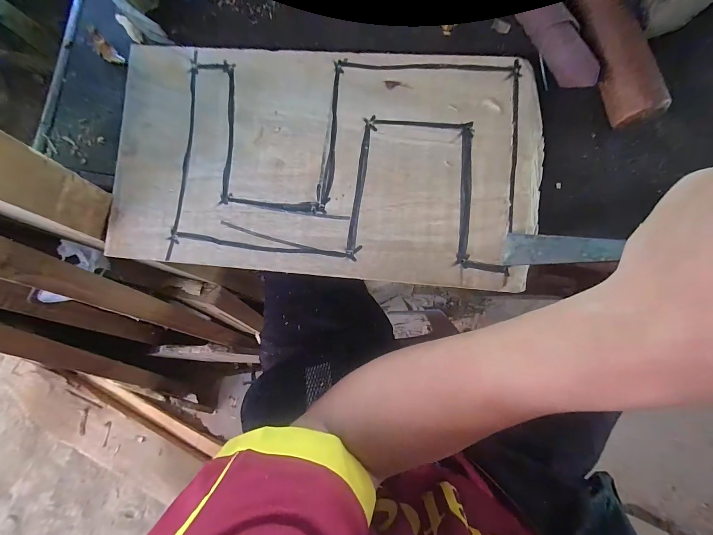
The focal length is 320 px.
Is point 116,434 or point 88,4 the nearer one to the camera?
point 88,4

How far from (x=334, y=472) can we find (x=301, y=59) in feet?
0.965

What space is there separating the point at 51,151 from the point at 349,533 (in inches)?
15.07

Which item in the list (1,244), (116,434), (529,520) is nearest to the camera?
(1,244)

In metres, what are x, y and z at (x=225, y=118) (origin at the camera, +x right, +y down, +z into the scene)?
(-0.106, -0.121, 0.256)

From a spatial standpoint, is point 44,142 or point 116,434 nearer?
point 44,142

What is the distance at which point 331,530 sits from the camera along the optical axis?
16.6 cm

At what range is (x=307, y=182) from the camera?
24.7 centimetres

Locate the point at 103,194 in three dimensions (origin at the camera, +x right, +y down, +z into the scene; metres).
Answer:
(-0.200, -0.058, 0.250)

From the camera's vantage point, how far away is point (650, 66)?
0.695 ft

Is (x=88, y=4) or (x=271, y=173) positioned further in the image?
(x=88, y=4)

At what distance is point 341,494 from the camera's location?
0.182 meters

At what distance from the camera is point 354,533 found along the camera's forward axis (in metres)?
0.181

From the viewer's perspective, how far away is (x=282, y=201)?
248mm

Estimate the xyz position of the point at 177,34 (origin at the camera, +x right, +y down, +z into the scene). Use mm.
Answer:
(-160, -209, 283)

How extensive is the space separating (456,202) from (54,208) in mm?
283

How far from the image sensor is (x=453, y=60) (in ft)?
0.799

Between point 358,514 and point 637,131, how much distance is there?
0.314 m

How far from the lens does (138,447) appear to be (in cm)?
90.6

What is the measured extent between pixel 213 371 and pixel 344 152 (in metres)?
0.926

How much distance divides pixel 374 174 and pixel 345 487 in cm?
20.9

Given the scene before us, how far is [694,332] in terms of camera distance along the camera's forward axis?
11.1cm

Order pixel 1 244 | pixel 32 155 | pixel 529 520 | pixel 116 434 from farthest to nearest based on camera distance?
pixel 116 434 → pixel 529 520 → pixel 1 244 → pixel 32 155
